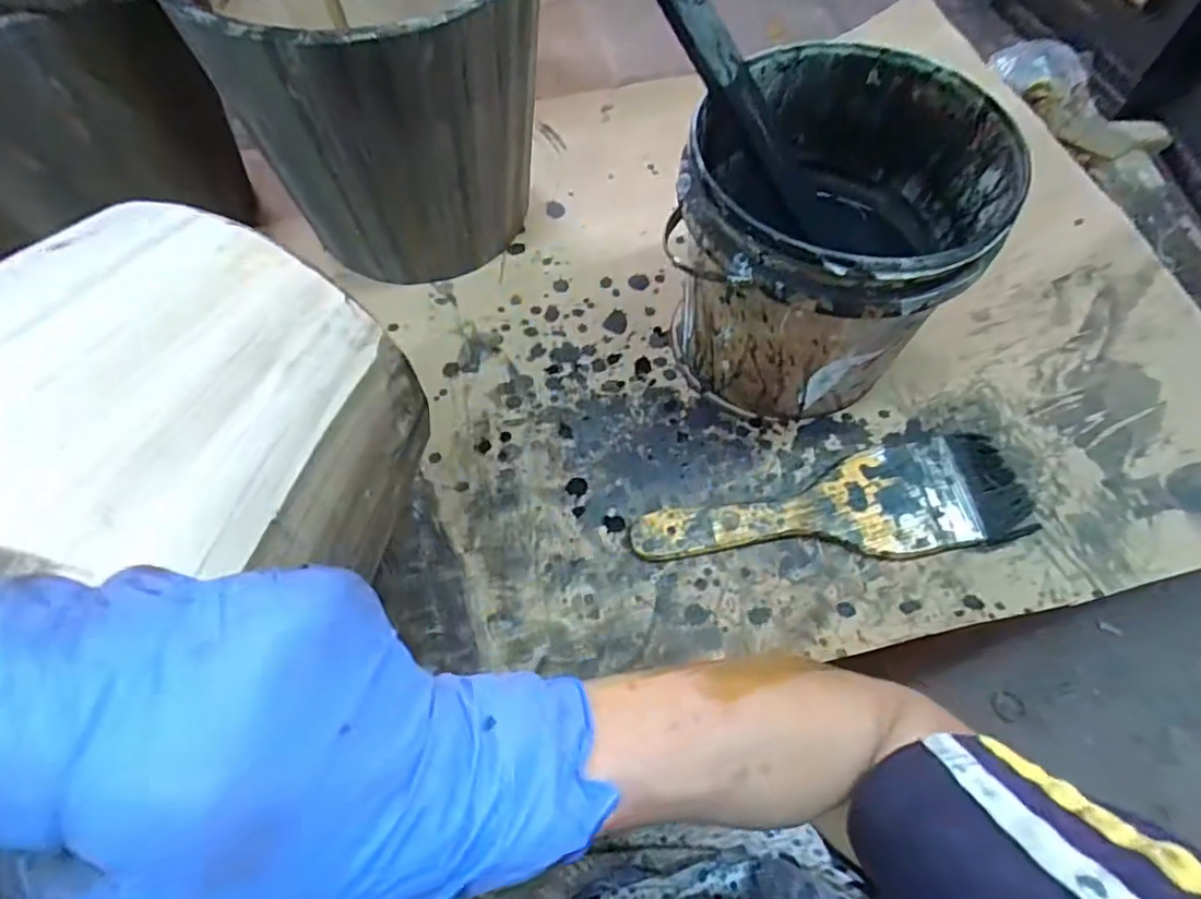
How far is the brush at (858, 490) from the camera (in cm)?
41.9
